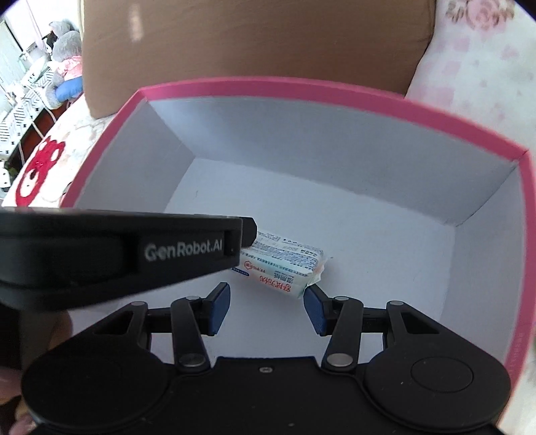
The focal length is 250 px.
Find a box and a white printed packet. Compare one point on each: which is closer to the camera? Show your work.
Box: pixel (419, 203), depth ≈ 17.7 cm
White printed packet: pixel (287, 265), depth ≈ 11.5 cm
Compare the depths: 11.5 < 17.7
Closer to the camera: white printed packet
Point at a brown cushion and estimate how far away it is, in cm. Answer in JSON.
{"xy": [142, 42], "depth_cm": 27.7}
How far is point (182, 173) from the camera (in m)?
0.25
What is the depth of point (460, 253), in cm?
15.7
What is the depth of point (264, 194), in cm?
22.2
